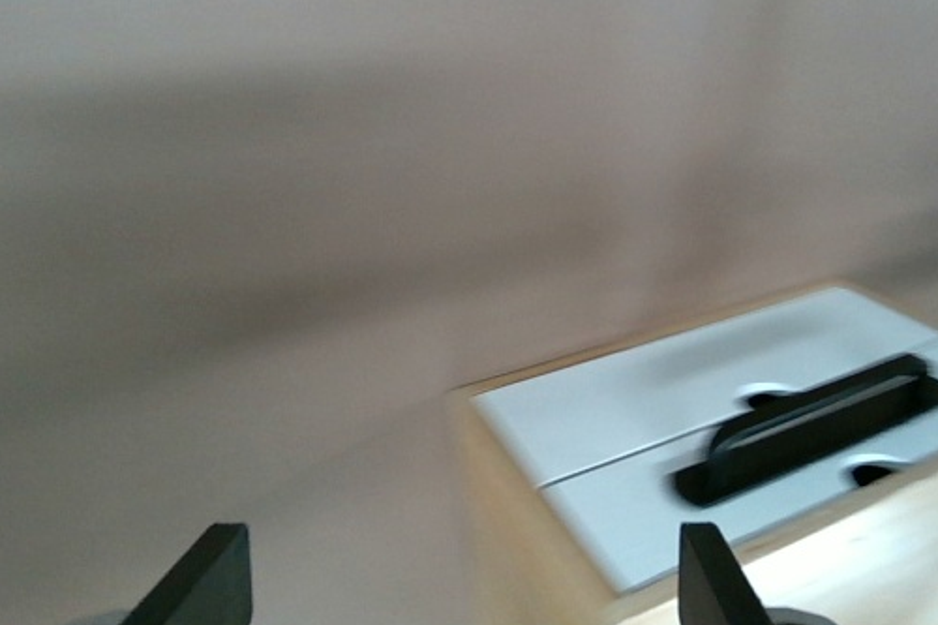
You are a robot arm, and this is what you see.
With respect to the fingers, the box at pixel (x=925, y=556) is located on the right.
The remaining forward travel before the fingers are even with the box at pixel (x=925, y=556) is 22.5 cm.
